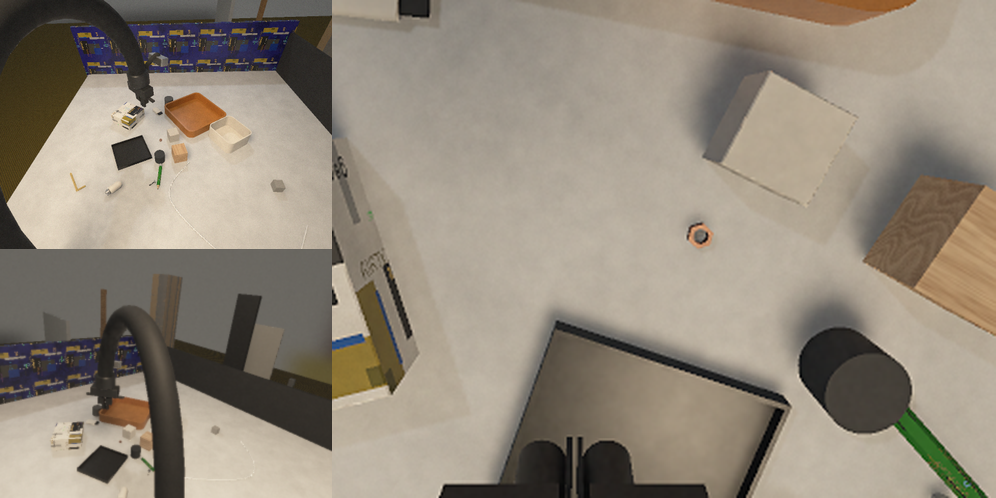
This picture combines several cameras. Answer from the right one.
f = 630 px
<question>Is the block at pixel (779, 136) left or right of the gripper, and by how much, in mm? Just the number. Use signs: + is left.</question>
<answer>-74</answer>
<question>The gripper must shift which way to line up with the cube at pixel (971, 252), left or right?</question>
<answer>right</answer>
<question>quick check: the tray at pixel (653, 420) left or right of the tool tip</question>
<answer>right</answer>
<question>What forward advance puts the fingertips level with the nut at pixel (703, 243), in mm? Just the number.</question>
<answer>142</answer>
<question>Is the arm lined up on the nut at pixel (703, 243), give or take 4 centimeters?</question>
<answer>No.</answer>
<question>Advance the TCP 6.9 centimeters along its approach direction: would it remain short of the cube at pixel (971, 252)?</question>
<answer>Yes.</answer>
